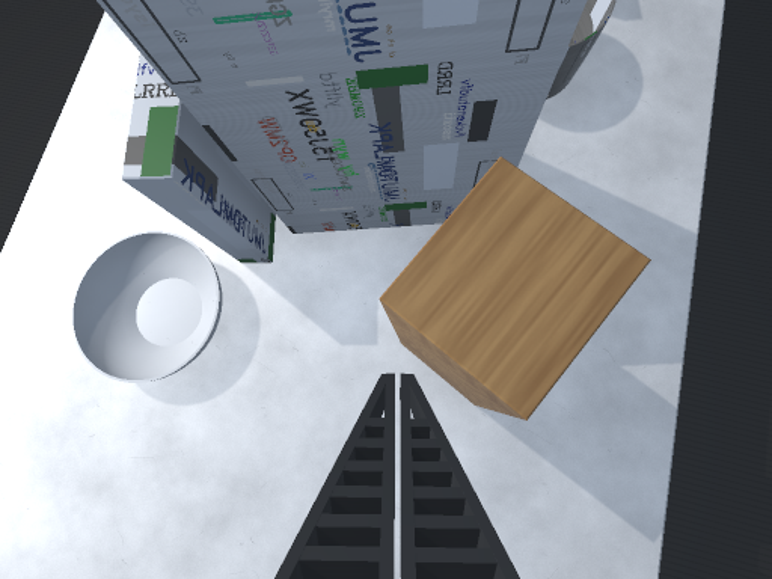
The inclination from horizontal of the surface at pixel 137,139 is 0°.
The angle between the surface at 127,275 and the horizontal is 42°.
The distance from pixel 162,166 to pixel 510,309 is 17.8 centimeters.
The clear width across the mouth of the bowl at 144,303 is 11.0 centimeters.
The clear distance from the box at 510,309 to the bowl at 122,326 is 13.2 centimeters.
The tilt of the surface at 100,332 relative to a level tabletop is 51°.
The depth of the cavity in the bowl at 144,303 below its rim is 3.3 centimeters.
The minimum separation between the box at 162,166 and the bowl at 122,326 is 1.2 centimeters.
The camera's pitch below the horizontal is 77°.
